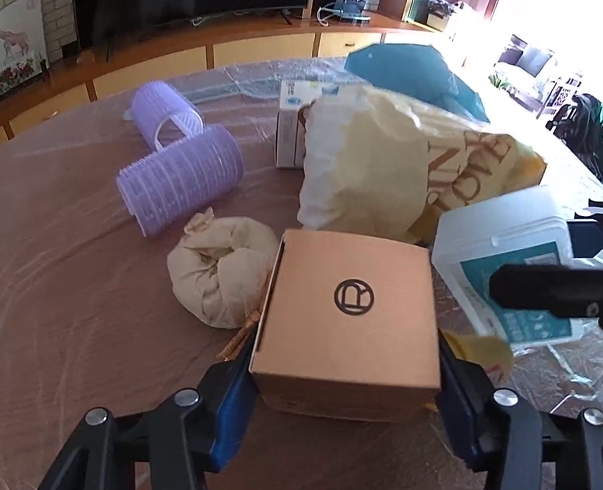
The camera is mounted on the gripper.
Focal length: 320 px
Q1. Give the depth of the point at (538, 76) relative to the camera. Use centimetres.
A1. Approx. 207.2 cm.

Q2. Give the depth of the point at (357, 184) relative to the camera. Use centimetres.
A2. Approx. 13.8 cm.

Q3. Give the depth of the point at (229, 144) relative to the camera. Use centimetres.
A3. Approx. 17.7 cm.

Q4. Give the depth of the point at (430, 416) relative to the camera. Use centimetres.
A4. Approx. 12.3 cm.

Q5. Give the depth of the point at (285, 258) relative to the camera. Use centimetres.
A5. Approx. 11.5 cm.

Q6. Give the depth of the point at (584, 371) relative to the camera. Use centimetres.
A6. Approx. 13.3 cm.

